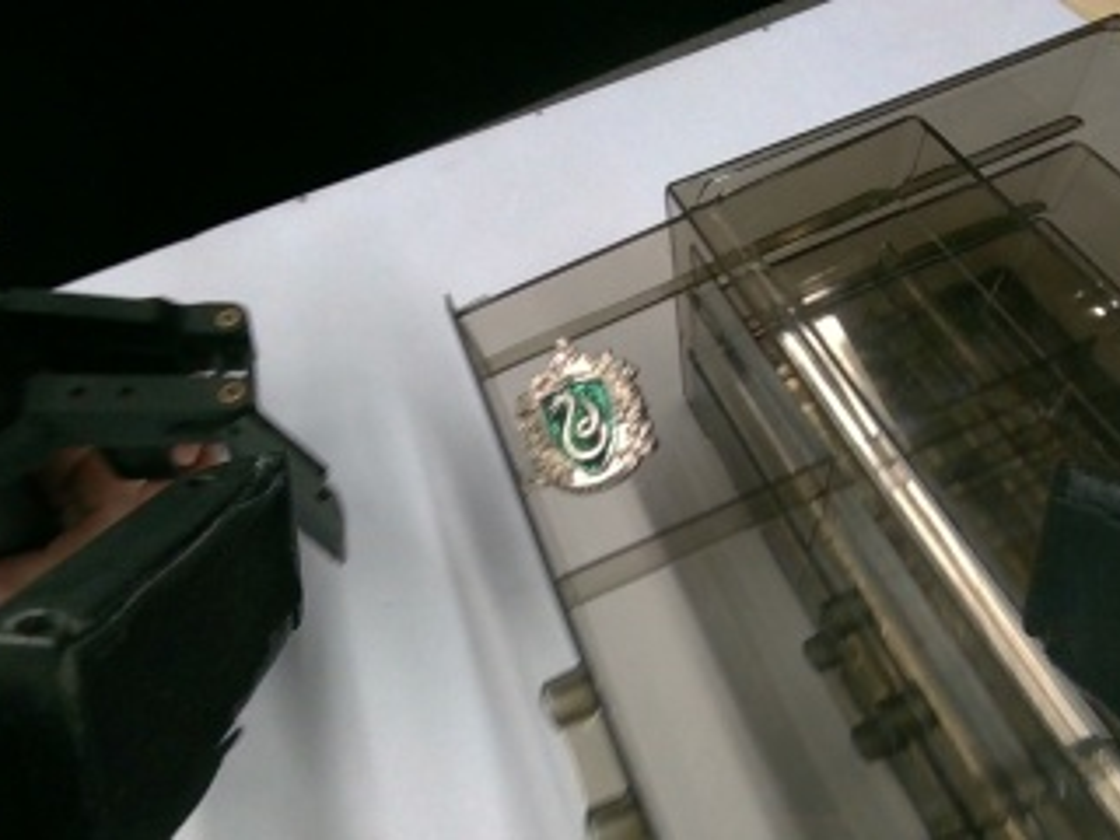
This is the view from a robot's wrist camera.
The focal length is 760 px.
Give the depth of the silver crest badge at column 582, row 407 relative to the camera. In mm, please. 191 millimetres
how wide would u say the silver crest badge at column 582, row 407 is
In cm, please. 3.1 centimetres
